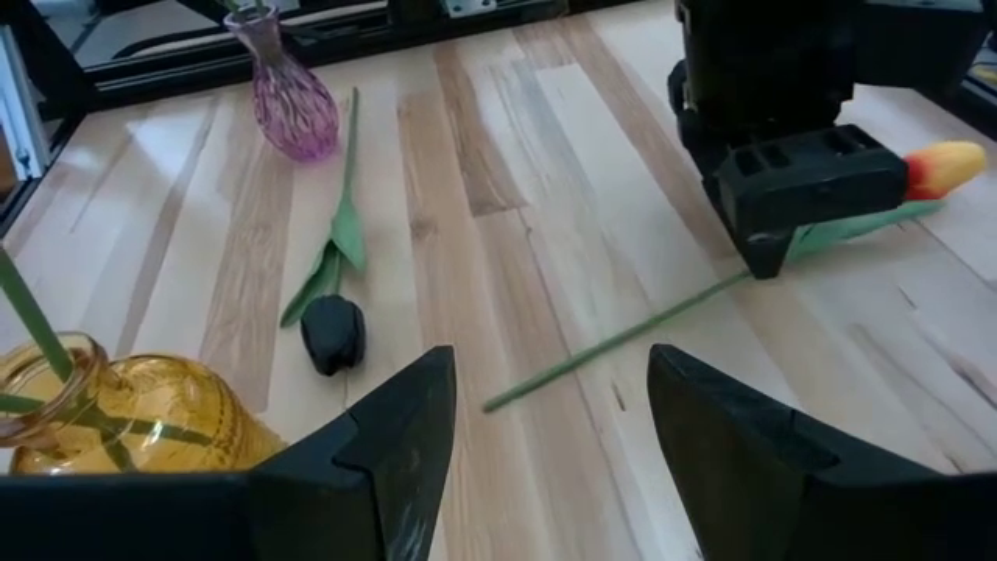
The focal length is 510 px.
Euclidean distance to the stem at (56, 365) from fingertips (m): 0.141
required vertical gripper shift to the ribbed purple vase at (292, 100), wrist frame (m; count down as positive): -0.053
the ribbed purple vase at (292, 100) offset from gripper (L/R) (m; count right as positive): -0.172
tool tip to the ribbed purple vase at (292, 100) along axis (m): 0.308
